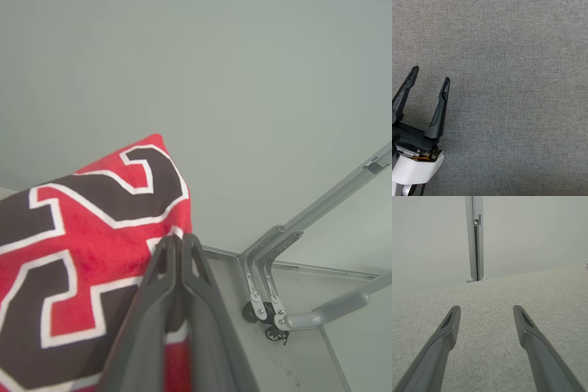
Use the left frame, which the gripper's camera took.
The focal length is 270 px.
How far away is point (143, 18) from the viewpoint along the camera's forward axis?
0.373 m

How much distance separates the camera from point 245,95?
0.487 m

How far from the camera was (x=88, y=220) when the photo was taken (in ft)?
0.300

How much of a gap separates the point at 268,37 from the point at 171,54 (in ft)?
0.487

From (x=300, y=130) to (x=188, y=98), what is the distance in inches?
9.56

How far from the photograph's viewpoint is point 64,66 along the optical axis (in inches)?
15.40

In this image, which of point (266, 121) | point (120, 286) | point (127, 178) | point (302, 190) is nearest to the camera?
point (120, 286)

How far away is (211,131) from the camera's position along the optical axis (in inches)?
20.66

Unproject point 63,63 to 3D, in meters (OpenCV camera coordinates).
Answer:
(-0.193, -0.193, 0.389)

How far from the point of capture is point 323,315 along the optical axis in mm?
793

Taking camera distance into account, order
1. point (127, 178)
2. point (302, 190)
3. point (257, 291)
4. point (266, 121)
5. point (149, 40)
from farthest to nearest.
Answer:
point (257, 291) > point (302, 190) > point (266, 121) > point (149, 40) > point (127, 178)

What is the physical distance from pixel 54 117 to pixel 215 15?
0.293 meters

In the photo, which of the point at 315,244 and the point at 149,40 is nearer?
the point at 149,40

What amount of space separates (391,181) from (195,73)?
540 millimetres

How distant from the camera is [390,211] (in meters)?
0.707

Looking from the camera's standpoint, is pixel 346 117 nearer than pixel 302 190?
Yes

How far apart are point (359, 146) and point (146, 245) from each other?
2.201ft

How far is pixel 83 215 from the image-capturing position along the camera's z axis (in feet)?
0.302

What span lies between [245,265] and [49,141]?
0.652 meters

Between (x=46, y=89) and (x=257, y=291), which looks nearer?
(x=46, y=89)

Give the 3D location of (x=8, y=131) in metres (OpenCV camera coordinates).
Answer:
(-0.320, -0.111, 0.435)

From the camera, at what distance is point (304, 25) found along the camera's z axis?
0.428 metres

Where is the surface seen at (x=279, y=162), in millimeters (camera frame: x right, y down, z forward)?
(182, -72, 619)
